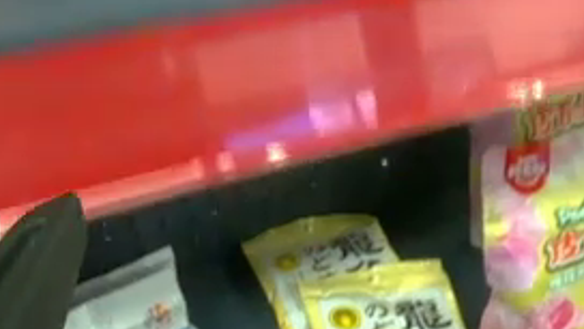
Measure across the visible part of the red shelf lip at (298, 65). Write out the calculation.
Physical span: about 4.1 cm
Edges: (282, 2), (321, 155)
Apparent span = sqrt((321 - 282)^2 + (155 - 2)^2) = 158 px
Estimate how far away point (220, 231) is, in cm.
66.1
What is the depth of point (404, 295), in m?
0.619
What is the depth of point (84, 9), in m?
0.171
